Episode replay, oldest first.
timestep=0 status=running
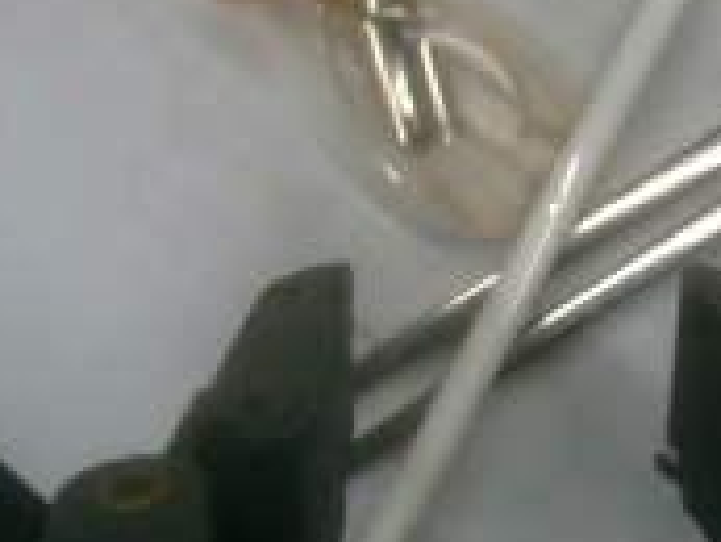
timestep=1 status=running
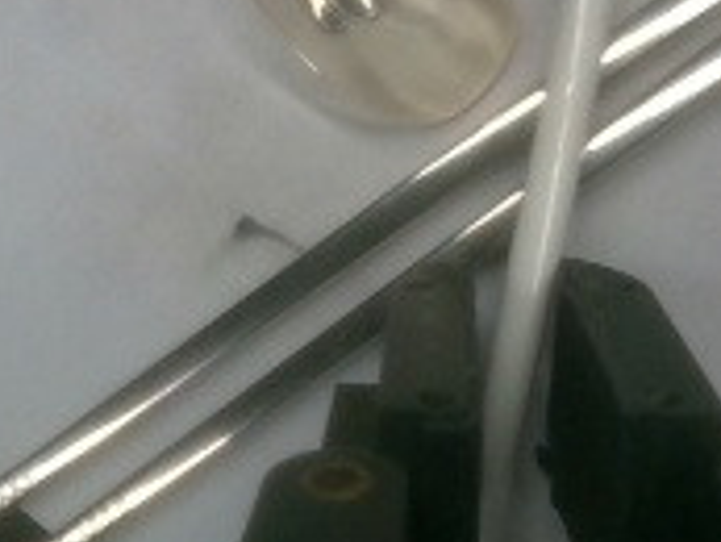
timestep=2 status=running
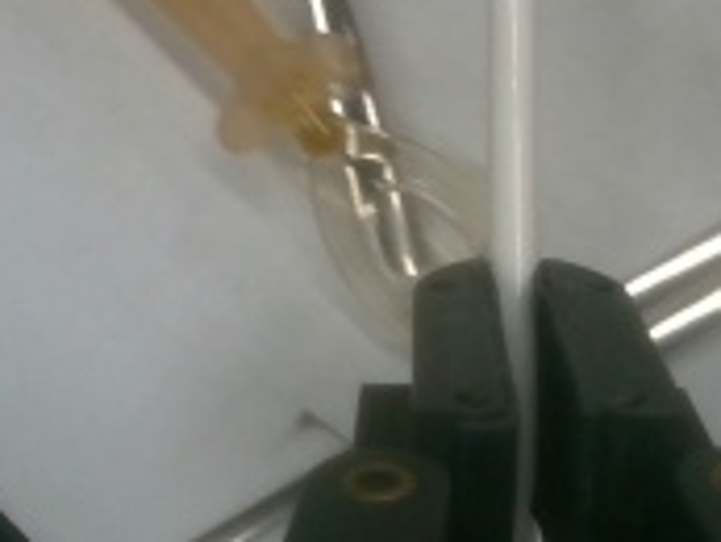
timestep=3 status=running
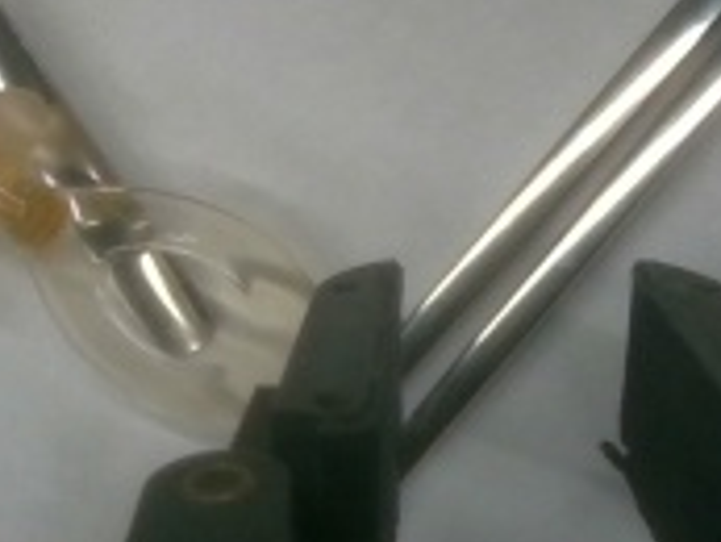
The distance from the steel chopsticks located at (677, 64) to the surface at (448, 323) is 4.9 cm.
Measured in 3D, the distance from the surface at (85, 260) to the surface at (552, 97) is 6.9 cm.
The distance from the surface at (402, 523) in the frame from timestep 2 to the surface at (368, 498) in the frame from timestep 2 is 0.4 cm.
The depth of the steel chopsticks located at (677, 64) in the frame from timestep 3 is 12.4 cm.
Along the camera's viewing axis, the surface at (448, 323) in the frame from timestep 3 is 12.3 cm out.
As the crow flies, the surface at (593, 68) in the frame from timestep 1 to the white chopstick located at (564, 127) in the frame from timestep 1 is 0.9 cm.
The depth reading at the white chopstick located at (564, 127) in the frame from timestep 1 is 11.1 cm.
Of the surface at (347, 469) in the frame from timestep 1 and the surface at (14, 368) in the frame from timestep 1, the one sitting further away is the surface at (14, 368) in the frame from timestep 1.
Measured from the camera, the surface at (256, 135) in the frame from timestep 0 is 13.9 cm away.
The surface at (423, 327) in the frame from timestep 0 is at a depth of 13.0 cm.
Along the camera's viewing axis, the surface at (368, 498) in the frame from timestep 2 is 6.5 cm out.
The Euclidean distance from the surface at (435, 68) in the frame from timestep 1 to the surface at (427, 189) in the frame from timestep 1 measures 1.6 cm.
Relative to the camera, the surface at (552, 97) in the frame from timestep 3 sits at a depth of 12.7 cm.
